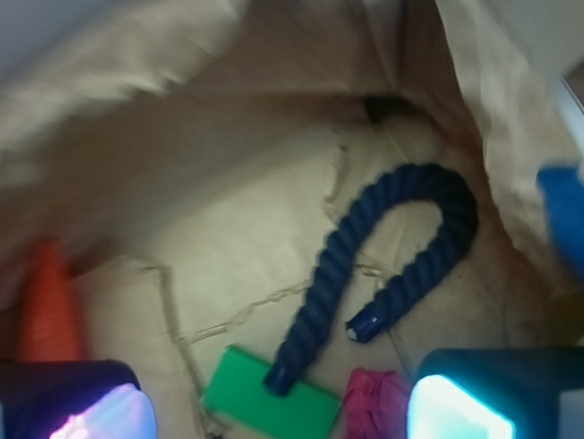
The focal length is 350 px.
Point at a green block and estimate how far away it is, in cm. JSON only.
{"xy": [273, 403], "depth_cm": 16.6}
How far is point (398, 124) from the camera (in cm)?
18.6
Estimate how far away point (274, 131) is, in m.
0.192
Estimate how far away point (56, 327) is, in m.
0.174
